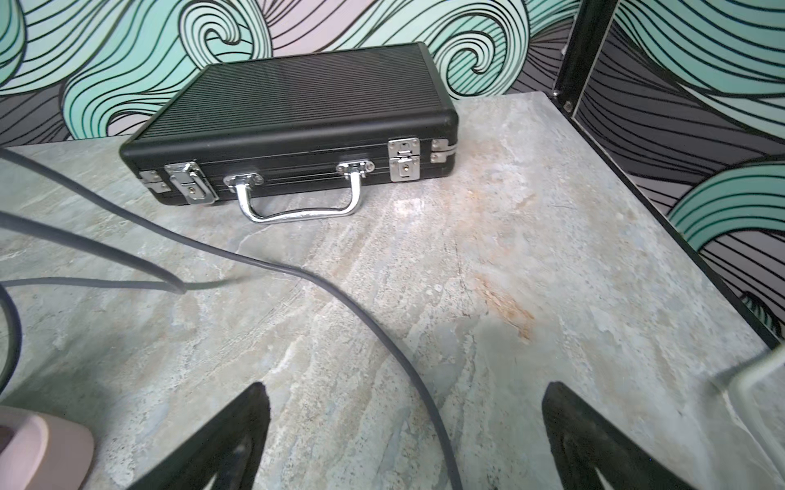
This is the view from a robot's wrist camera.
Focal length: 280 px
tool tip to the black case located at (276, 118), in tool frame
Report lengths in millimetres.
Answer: left 116, up 70 and forward 213
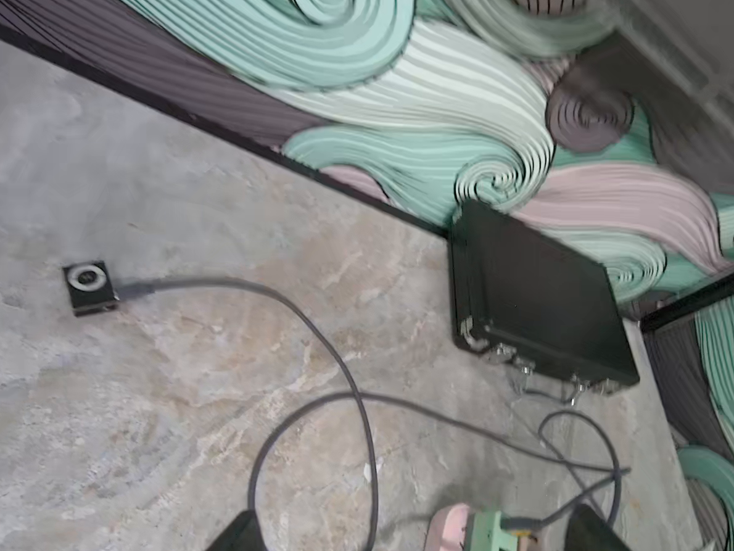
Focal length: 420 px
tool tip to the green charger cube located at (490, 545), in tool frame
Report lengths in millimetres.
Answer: right 64, down 251 and forward 155
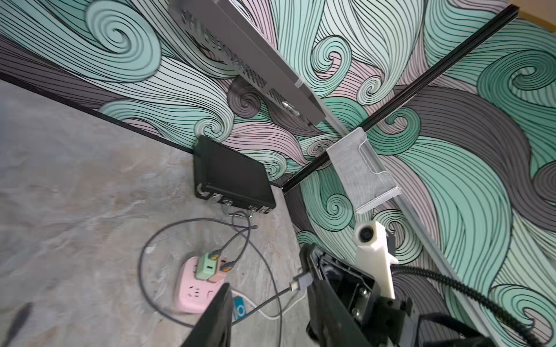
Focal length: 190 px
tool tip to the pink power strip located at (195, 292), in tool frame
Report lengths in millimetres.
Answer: left 162, down 293 and forward 197
